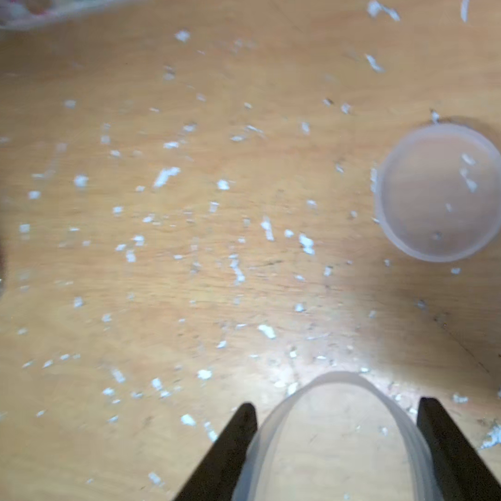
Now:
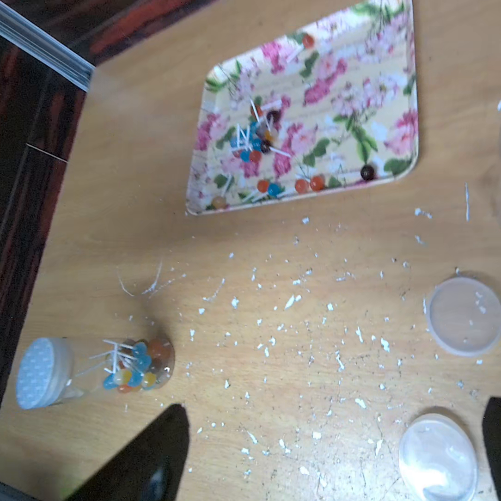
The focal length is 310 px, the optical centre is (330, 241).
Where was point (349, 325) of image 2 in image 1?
[252, 213]
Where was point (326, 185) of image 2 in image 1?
out of view
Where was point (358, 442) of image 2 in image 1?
[262, 385]
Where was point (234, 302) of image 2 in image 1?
[80, 181]
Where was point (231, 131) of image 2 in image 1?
out of view
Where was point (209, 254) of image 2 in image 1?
[37, 103]
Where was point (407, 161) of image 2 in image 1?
out of view
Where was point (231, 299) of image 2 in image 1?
[75, 175]
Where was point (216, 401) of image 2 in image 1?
[65, 325]
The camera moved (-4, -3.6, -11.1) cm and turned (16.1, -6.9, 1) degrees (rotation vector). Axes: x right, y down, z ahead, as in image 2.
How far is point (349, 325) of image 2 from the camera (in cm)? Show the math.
Match in image 1: (252, 213)
Lens distortion: small, but non-square pixels can throw off triangulation
Depth ≈ 28.4 cm
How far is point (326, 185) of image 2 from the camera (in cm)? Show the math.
Match in image 1: out of view, so can't triangulate
Depth ≈ 32.9 cm
